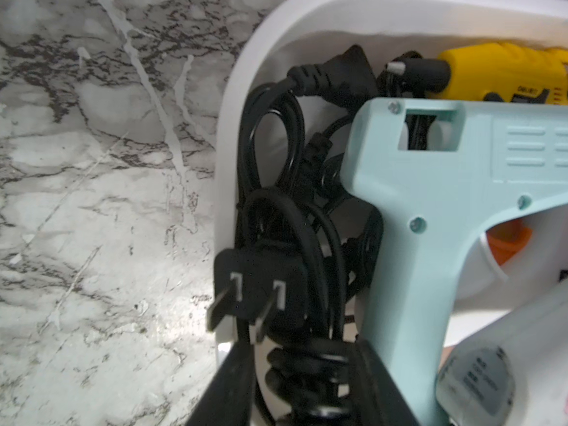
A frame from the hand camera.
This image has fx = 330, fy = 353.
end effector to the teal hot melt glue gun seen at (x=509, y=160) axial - 1.5 in
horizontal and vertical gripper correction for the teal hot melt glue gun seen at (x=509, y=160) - 2.8 in right, 1.6 in up
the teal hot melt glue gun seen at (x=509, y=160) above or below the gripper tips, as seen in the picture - above
